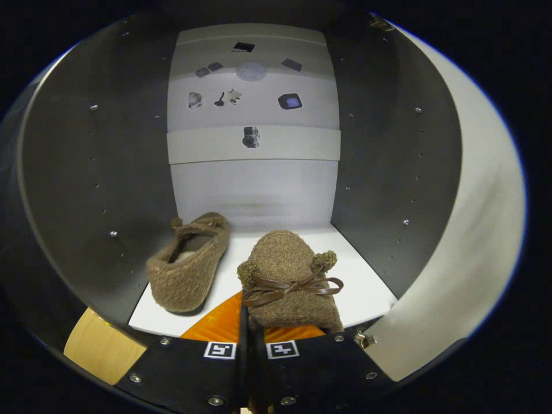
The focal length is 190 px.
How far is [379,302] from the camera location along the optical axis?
0.612ft

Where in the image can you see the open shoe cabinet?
[66,172]

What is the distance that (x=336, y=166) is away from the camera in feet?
1.23

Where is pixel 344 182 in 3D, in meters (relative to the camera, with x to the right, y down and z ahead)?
(0.137, -0.056, 0.355)

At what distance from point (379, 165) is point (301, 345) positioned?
0.27 m

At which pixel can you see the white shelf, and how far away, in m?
(370, 287), 0.215 m

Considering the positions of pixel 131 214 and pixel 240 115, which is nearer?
pixel 131 214

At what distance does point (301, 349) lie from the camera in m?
0.06

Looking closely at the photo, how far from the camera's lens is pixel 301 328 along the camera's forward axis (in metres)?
0.08

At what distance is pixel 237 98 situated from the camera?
29.8cm

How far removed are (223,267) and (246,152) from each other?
0.24 metres

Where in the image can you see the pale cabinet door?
(475, 230)

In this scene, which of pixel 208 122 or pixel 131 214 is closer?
pixel 131 214

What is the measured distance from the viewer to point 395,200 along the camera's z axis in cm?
21.4

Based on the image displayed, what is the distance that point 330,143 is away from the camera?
35.3 cm

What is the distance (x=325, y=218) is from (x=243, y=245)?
0.660ft

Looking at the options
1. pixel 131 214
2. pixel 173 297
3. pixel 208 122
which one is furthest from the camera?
pixel 208 122

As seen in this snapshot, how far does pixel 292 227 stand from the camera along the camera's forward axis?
41.4 centimetres

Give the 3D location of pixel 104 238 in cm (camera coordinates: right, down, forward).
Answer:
(-17.5, 3.6, 13.2)

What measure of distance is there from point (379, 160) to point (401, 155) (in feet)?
0.17
